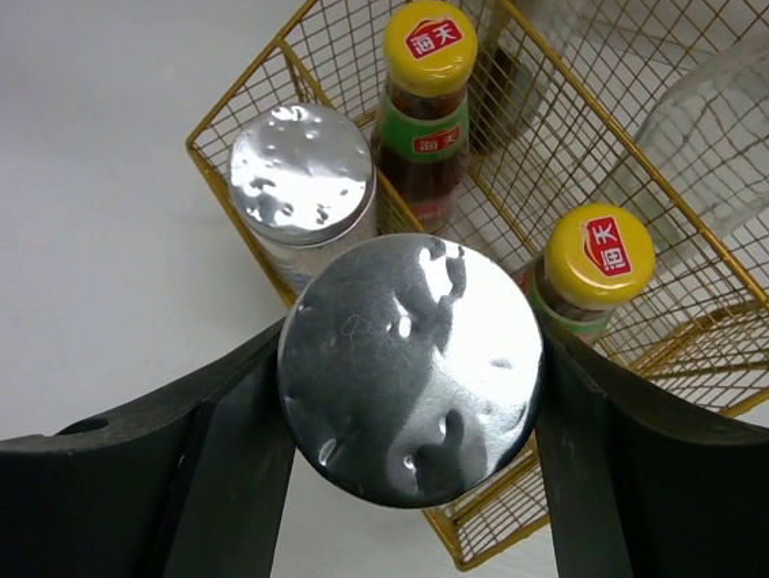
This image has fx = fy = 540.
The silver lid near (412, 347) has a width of 0.052 meters.
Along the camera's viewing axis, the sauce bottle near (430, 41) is 0.182 meters out.
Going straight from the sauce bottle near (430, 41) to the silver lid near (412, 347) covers 0.119 meters.
